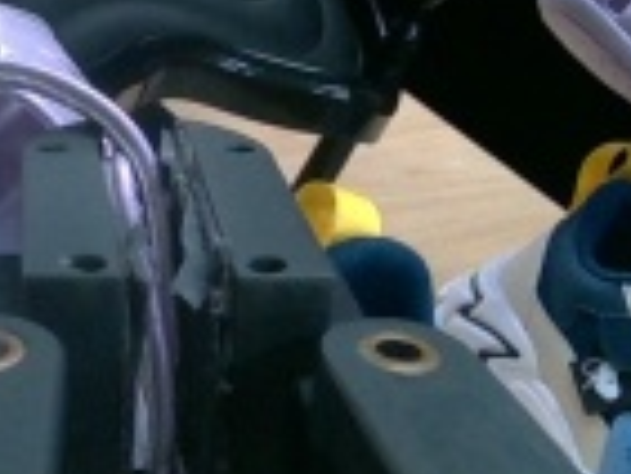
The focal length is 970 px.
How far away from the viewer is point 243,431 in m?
0.09

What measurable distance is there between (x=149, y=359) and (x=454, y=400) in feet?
0.11

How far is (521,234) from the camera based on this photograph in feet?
2.12

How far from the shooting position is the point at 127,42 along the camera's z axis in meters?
0.32

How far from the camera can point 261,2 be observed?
1.295ft

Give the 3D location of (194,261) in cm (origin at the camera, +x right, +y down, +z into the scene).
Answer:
(-1.2, 0.2, 9.6)

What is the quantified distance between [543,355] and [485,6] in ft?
3.59

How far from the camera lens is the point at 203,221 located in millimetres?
97

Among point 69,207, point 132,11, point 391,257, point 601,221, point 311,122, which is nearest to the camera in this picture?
point 69,207

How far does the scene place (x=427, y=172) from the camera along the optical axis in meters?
0.66

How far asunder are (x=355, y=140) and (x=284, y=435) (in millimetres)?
314

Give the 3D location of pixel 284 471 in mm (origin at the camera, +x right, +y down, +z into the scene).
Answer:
(-3, 21, 90)

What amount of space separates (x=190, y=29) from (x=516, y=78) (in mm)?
1153

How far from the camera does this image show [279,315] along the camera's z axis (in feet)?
0.28

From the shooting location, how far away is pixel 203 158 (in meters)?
0.11

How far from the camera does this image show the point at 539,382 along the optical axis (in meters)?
0.44

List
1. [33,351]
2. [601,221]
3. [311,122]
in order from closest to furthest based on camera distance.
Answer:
[33,351] < [311,122] < [601,221]

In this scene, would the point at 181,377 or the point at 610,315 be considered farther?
the point at 610,315

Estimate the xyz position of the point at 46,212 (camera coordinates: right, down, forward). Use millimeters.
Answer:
(-26, -2, 92)

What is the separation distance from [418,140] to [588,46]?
276mm

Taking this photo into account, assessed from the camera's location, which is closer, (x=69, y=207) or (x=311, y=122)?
(x=69, y=207)

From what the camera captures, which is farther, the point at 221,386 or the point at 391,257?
the point at 391,257

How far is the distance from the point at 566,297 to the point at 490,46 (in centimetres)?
107.7
